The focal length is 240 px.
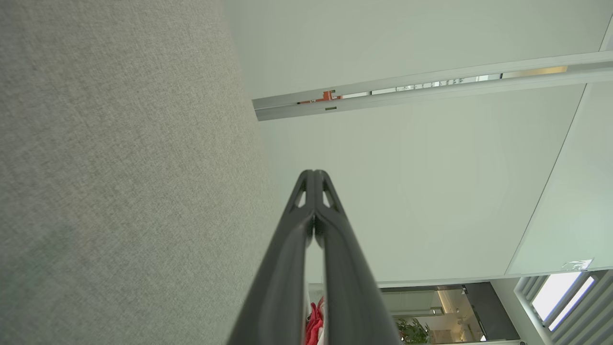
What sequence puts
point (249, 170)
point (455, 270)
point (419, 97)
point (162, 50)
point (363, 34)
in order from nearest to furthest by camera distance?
point (162, 50) < point (249, 170) < point (363, 34) < point (419, 97) < point (455, 270)

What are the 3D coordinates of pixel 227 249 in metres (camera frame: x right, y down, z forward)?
(-0.092, 0.100, 0.265)

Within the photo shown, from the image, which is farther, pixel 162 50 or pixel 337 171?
pixel 337 171

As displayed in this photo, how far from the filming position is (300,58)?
0.662m

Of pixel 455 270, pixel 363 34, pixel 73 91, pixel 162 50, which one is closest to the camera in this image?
pixel 73 91

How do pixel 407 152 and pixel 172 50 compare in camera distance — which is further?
pixel 407 152

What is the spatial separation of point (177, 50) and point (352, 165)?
0.695m

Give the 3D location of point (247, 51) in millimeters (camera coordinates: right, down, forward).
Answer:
(-173, -323, 661)

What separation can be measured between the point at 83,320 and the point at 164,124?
0.141 m

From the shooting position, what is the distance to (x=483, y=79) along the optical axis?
0.650 meters

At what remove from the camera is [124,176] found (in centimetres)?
15.3

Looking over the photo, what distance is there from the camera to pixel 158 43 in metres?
0.193

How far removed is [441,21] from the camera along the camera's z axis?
57.9 centimetres

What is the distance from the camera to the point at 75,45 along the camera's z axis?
0.128 m

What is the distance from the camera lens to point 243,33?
25.06 inches

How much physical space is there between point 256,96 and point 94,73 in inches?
24.09

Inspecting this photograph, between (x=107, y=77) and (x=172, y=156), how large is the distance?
2.87 inches

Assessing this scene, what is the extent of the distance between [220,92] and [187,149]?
0.337ft

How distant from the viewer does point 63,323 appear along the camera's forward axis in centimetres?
11.3

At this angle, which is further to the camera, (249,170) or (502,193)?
(502,193)

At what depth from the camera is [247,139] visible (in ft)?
1.154

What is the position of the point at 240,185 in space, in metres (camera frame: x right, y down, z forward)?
(-0.091, 0.029, 0.312)

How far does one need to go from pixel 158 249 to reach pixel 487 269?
1415 millimetres
